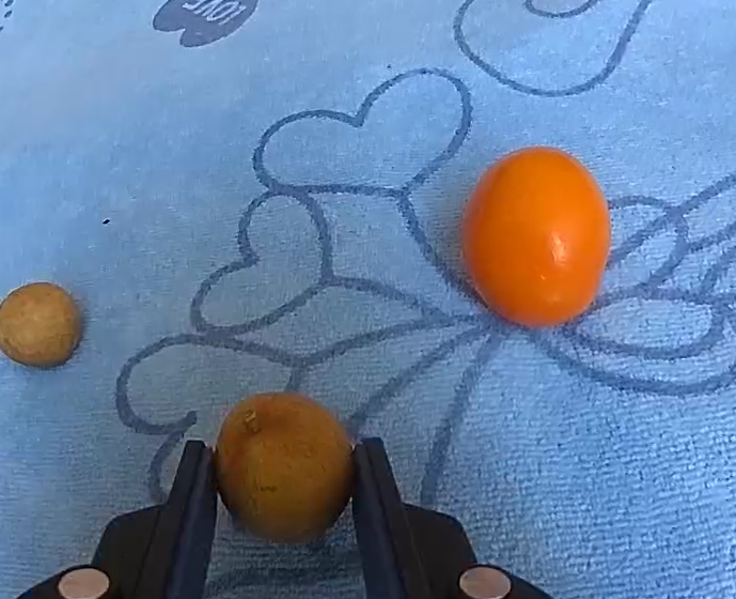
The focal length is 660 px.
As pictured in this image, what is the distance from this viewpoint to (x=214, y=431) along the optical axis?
154 mm

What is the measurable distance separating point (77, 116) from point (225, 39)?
79 millimetres

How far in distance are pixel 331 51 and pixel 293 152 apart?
0.066 m

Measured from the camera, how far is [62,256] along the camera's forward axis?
0.683 feet

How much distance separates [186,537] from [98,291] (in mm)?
125

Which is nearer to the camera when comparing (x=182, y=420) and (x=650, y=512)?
(x=650, y=512)

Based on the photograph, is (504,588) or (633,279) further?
(633,279)

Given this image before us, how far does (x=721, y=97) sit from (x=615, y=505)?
15.0 centimetres

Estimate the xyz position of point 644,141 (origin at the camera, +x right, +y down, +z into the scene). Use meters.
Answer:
(0.088, -0.048, 0.190)

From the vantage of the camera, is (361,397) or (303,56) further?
(303,56)

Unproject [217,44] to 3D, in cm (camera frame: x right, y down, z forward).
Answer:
(-6.8, -12.0, 28.7)

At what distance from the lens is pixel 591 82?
0.212 m

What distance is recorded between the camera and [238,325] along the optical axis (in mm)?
174

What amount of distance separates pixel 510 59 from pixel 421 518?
183mm

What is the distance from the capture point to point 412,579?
0.081 metres

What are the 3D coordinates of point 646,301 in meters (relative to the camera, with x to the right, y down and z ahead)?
(0.070, 0.001, 0.155)

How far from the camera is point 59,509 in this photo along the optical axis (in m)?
0.145

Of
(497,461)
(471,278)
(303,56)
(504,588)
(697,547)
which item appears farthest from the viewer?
(303,56)

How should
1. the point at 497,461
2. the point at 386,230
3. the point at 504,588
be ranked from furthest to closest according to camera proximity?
the point at 386,230 → the point at 497,461 → the point at 504,588

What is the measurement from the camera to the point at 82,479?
150 mm

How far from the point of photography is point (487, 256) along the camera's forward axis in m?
0.148

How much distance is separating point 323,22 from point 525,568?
24.3 cm

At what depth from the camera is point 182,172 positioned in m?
0.223
